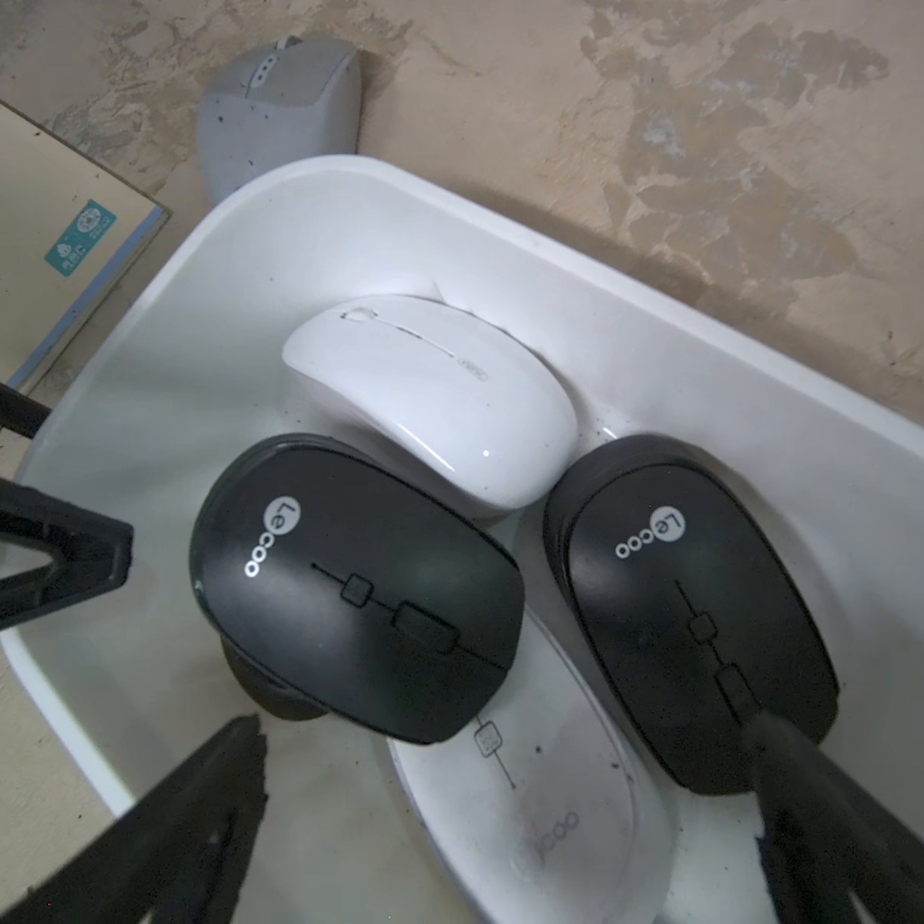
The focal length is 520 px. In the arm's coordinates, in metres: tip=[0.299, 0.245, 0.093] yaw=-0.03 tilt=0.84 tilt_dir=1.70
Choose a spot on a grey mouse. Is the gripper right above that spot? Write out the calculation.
Grey mouse: pixel (281, 104)
Where the gripper would land: (541, 725)
Gap right in the image: about -0.107 m
Gap up in the image: about 0.224 m
Image right, in the arm's axes = (cos(yaw), sin(yaw)) = (cos(-0.03), sin(-0.03)) = (1.000, -0.030)
Image up, in the arm's axes = (-sin(yaw), cos(yaw)) = (0.030, 1.000)
Move = gap right * image right + gap up * image up = -0.107 * (1.000, -0.030) + 0.224 * (0.030, 1.000) = (-0.100, 0.227) m
Goal = tip + move = (0.299, 0.245) + (-0.100, 0.227) = (0.199, 0.472) m
Distance to move = sqrt((-0.100)^2 + 0.227^2) = 0.248 m
Lined up (within 0.02 m)? 0.248 >= 0.02, so no
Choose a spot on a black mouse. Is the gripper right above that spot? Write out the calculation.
Black mouse: pixel (358, 594)
Where the gripper would land: (541, 725)
Gap right in the image: about -0.043 m
Gap up in the image: about 0.029 m
Image right, in the arm's axes = (cos(yaw), sin(yaw)) = (cos(-0.03), sin(-0.03)) = (1.000, -0.030)
Image up, in the arm's axes = (-sin(yaw), cos(yaw)) = (0.030, 1.000)
Move = gap right * image right + gap up * image up = -0.043 * (1.000, -0.030) + 0.029 * (0.030, 1.000) = (-0.042, 0.030) m
Goal = tip + move = (0.299, 0.245) + (-0.042, 0.030) = (0.257, 0.275) m
Distance to move = sqrt((-0.042)^2 + 0.030^2) = 0.052 m
Lined up (within 0.02 m)? 0.052 >= 0.02, so no
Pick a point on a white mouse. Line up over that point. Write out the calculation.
White mouse: pixel (430, 373)
Where the gripper would land: (541, 725)
Gap right in the image: about -0.032 m
Gap up in the image: about 0.095 m
Image right, in the arm's axes = (cos(yaw), sin(yaw)) = (cos(-0.03), sin(-0.03)) = (1.000, -0.030)
Image up, in the arm's axes = (-sin(yaw), cos(yaw)) = (0.030, 1.000)
Move = gap right * image right + gap up * image up = -0.032 * (1.000, -0.030) + 0.095 * (0.030, 1.000) = (-0.029, 0.096) m
Goal = tip + move = (0.299, 0.245) + (-0.029, 0.096) = (0.270, 0.341) m
Distance to move = sqrt((-0.029)^2 + 0.096^2) = 0.100 m
Lined up before moving (within 0.02 m)? 0.100 >= 0.02, so no
